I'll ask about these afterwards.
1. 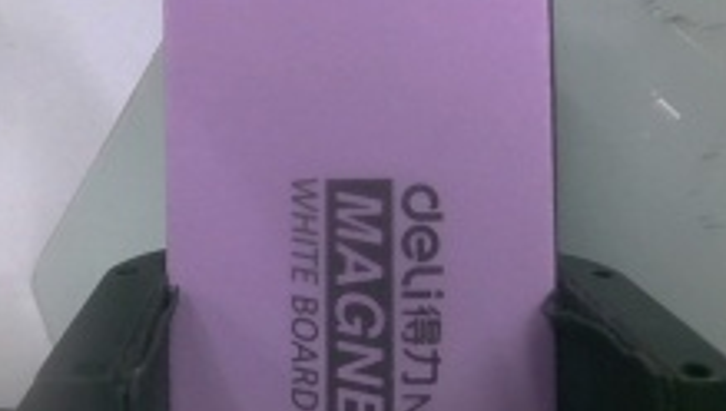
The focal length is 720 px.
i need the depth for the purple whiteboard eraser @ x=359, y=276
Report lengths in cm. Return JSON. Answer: {"value_cm": 9.0}
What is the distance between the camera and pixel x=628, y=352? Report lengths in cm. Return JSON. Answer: {"value_cm": 7.7}
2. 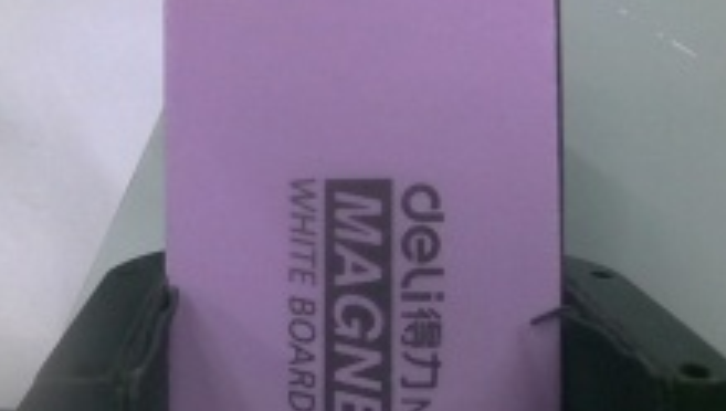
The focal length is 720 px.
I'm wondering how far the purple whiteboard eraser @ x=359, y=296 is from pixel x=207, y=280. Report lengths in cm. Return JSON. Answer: {"value_cm": 1.9}
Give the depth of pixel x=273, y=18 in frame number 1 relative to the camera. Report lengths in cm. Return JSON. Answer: {"value_cm": 9.3}
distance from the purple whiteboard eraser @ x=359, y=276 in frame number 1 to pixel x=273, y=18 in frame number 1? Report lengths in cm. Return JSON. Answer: {"value_cm": 3.5}
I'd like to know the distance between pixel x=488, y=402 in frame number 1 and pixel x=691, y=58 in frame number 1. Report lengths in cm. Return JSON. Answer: {"value_cm": 5.7}
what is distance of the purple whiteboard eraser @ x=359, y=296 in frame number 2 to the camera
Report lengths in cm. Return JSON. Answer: {"value_cm": 8.9}
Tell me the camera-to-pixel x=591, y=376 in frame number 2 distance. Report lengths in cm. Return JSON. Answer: {"value_cm": 8.2}
